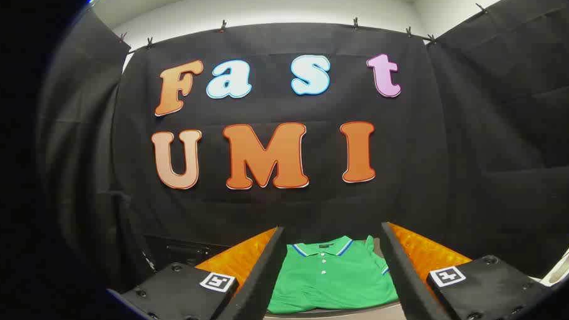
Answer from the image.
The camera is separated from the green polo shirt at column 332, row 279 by 35.3 centimetres.
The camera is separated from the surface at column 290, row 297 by 30.6 centimetres.
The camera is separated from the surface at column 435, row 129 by 91.8 centimetres.
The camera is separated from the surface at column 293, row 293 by 31.9 centimetres.
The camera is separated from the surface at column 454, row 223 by 81.1 centimetres.
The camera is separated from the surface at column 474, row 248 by 62.9 centimetres.
